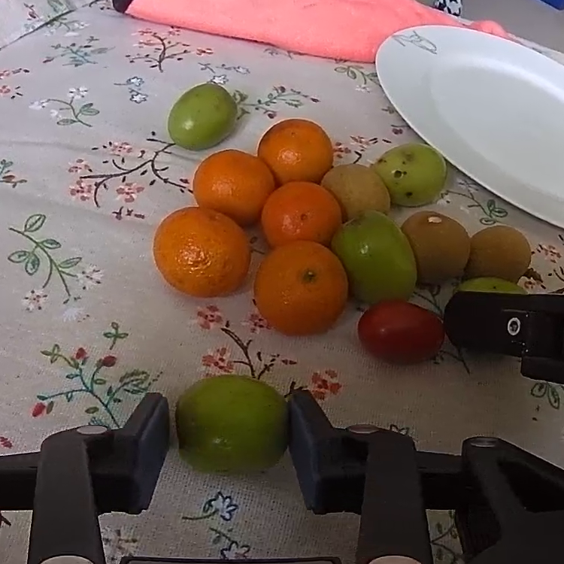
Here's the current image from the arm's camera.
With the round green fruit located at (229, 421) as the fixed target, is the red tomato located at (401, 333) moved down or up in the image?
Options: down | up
down
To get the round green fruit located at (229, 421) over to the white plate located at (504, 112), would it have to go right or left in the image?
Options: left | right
right
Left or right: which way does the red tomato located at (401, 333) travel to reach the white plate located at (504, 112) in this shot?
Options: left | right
right
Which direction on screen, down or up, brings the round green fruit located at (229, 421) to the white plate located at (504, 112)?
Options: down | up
up
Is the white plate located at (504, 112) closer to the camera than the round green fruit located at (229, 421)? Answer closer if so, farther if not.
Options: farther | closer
farther
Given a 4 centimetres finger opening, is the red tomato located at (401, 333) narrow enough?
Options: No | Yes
Yes
